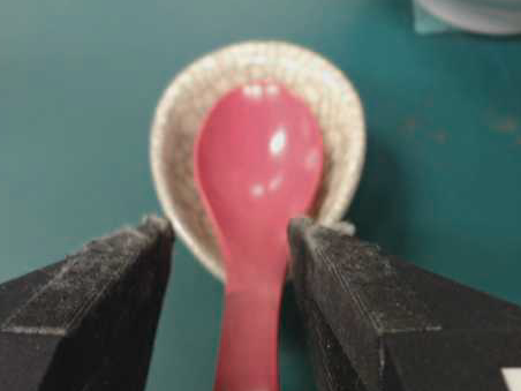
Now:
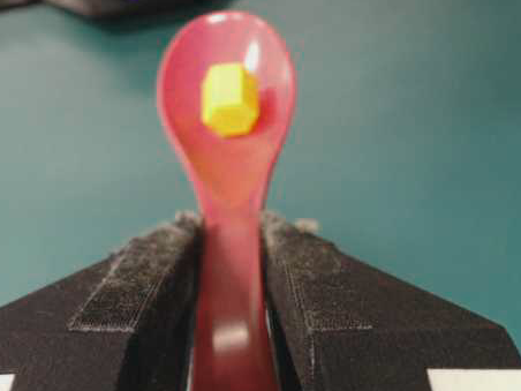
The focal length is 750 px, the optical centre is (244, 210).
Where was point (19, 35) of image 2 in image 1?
out of view
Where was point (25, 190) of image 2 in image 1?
out of view
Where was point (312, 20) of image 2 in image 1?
out of view
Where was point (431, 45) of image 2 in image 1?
out of view
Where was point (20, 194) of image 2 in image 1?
out of view
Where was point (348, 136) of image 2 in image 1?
out of view
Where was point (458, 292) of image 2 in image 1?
out of view
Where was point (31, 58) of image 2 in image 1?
out of view
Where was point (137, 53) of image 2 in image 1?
out of view
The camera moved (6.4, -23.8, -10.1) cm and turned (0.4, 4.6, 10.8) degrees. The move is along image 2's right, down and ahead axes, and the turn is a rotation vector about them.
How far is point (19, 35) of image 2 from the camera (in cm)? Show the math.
Same point in image 1: out of view, so can't triangulate
Estimated depth ≈ 66.3 cm
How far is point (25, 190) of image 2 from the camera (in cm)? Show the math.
Same point in image 1: out of view, so can't triangulate
Estimated depth ≈ 54.6 cm
